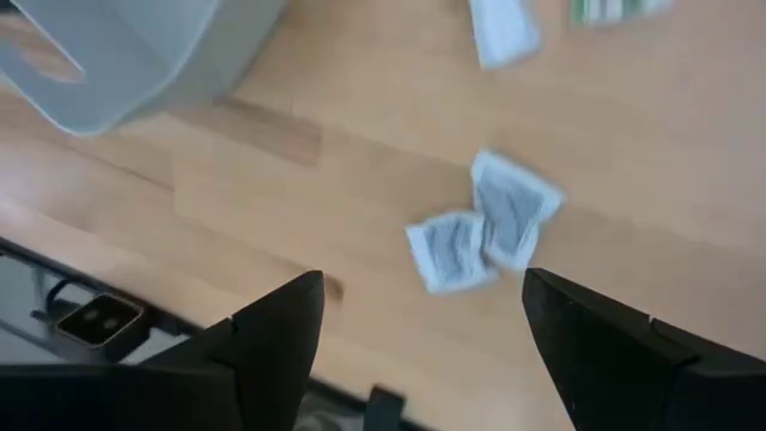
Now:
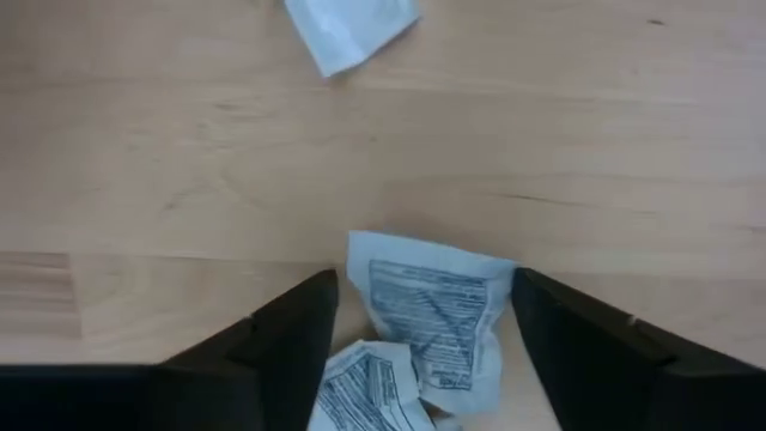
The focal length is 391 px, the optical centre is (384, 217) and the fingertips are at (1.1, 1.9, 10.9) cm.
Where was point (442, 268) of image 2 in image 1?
[523, 183]
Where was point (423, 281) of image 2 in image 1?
[510, 187]
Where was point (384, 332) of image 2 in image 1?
[478, 207]
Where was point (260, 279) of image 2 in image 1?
[423, 166]
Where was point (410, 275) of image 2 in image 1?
[504, 181]
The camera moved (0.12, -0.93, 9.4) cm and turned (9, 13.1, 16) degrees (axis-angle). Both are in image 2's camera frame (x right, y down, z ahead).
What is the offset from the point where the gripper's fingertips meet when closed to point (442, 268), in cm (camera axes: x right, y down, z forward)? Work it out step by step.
In image 1: (523, 183)
Lens distortion: small
With the camera's turn undone = (523, 183) rotated by (-9, -13.1, -16) degrees = (423, 221)
Parallax in y = 221 − 268 = -47 px
Pixels from centre = 221 − 217 = 4 px
Depth = (focal length × move down − pixels from centre × move ahead) / parallax = (391 × (-0.93) − 4 × 9.4) / (-47) = (-363.63 − 37.6) / (-47) = -401.23 / (-47) = 8.5 cm
Right of the camera = (x − centre x) × depth / focal length = (442 − 384) × 8.5 / 391 = 1.3 cm
Down from the camera = (y − centre y) × depth / focal length = (268 − 217) × 8.5 / 391 = 1.1 cm
From the fingertips = (right, down, depth) − fingertips = (1.3, 1.1, 8.5) − (1.1, 1.9, 10.9) = (0.2, -0.8, -2.4) cm
Between the fingers? maybe
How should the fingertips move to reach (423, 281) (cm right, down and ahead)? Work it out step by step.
In image 1: (510, 187)
Lens distortion: small
With the camera's turn undone = (510, 187) rotated by (-9, -13.1, -16) degrees = (413, 228)
Parallax in y = 228 − 281 = -53 px
Pixels from centre = 228 − 217 = 11 px
Depth = (focal length × move down − pixels from centre × move ahead) / parallax = (391 × (-0.93) − 11 × 9.4) / (-53) = (-363.63 − 103.4) / (-53) = -467.03 / (-53) = 8.8 cm
Right of the camera = (x − centre x) × depth / focal length = (423 − 384) × 8.8 / 391 = 0.9 cm
Down from the camera = (y − centre y) × depth / focal length = (281 − 217) × 8.8 / 391 = 1.4 cm
From the fingertips = (right, down, depth) − fingertips = (0.9, 1.4, 8.8) − (1.1, 1.9, 10.9) = (-0.2, -0.5, -2.1) cm
Between the fingers? maybe
